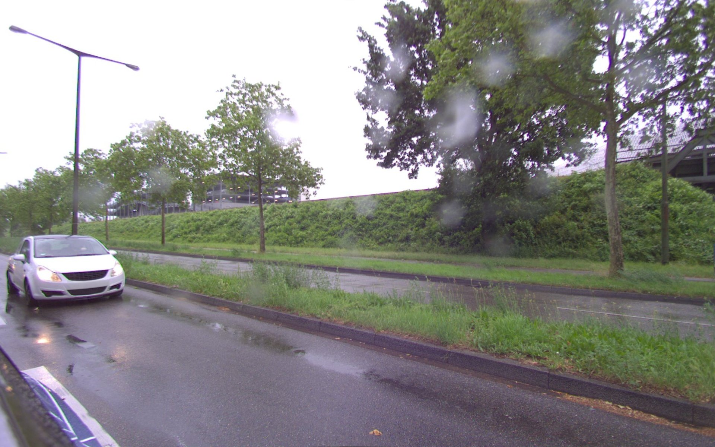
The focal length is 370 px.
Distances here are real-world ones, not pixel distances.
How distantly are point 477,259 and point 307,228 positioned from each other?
21.8 m

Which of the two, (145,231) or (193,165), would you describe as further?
(145,231)

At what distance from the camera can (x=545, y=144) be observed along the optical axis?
1922cm

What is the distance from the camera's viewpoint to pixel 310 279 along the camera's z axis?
330 inches

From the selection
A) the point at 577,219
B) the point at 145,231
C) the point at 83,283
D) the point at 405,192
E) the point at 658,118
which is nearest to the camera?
the point at 83,283

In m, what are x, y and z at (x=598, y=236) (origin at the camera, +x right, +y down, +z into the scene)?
(14.23, 0.82, 21.41)

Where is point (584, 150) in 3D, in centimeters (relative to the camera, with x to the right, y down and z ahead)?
(1220, -365, 1953)

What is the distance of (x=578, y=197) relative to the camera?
25343 mm

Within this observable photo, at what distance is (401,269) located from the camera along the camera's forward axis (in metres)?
14.8

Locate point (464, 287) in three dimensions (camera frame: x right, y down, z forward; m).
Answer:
(3.65, 2.06, 12.10)

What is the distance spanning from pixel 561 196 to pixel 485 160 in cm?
506

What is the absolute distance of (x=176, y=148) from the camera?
3177 centimetres

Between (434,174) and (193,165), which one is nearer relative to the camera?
(193,165)

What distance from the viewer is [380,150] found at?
79.3 feet

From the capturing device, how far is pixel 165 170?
29.7m

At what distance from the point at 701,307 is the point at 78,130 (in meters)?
24.2

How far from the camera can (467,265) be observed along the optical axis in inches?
633

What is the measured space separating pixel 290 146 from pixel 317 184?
4.38 meters

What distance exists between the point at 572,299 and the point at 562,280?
0.99m

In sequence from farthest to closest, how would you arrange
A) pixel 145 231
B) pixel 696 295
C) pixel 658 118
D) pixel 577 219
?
pixel 145 231 → pixel 577 219 → pixel 658 118 → pixel 696 295

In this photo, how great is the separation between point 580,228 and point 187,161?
33.9 m

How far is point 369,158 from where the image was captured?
25113mm

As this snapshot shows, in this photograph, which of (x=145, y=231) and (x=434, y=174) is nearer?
(x=434, y=174)
